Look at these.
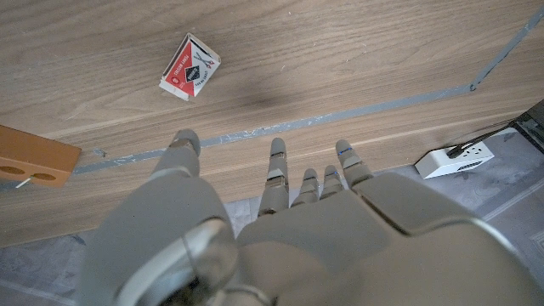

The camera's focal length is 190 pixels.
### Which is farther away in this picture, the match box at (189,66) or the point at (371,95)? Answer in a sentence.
The more distant is the point at (371,95).

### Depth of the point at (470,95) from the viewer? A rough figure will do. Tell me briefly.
About 34 centimeters from the camera.

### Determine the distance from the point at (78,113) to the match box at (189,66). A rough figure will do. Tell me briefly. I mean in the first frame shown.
Roughly 16 centimeters.

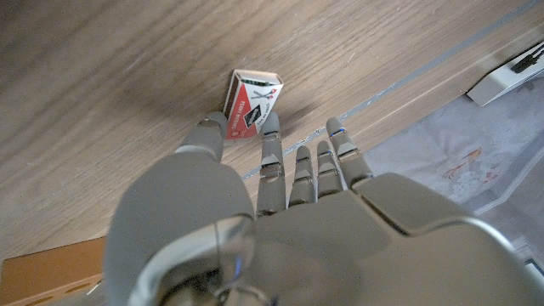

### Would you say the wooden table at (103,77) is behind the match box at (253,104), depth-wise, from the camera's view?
No

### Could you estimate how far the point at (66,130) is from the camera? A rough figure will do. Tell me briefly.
11 centimeters.

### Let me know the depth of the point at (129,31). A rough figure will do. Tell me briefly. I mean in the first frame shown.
Approximately 17 centimeters.

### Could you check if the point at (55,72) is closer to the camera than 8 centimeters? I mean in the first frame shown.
No

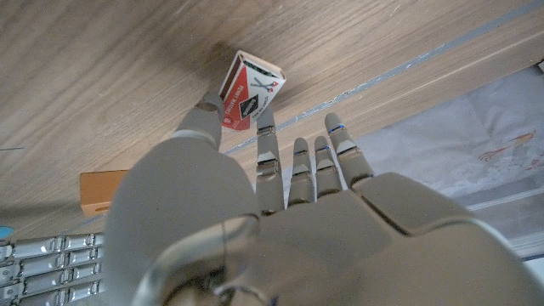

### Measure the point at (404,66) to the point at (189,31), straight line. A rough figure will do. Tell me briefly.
Straight line: 26 centimeters.

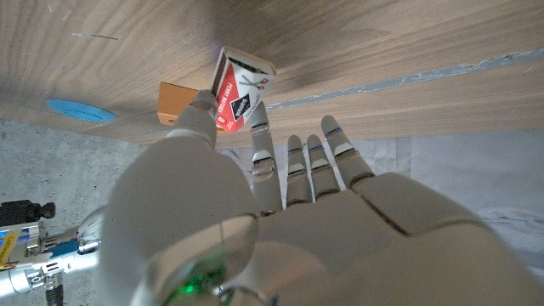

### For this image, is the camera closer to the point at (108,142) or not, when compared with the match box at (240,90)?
No

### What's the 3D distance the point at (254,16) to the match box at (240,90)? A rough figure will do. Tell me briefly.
Looks like 5 centimeters.

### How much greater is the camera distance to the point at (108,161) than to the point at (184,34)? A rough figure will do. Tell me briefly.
51 centimeters more distance.

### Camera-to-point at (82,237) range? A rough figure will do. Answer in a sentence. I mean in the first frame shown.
It's 53 centimeters away.

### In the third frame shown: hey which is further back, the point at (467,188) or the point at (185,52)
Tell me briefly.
The point at (467,188), by depth.

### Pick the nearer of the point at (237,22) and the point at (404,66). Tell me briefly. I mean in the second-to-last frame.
Should be the point at (237,22).

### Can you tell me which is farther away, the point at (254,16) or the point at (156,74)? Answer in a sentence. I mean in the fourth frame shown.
I'd go with the point at (156,74).

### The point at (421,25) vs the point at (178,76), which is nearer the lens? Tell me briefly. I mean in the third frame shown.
Should be the point at (178,76).

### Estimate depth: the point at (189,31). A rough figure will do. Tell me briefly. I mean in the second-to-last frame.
About 12 centimeters.

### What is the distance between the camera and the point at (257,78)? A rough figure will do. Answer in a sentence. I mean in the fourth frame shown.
The depth is 12 centimeters.

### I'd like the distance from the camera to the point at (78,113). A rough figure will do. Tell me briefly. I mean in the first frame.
23 centimeters, roughly.

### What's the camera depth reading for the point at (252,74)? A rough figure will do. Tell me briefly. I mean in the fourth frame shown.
Depth: 12 centimeters.

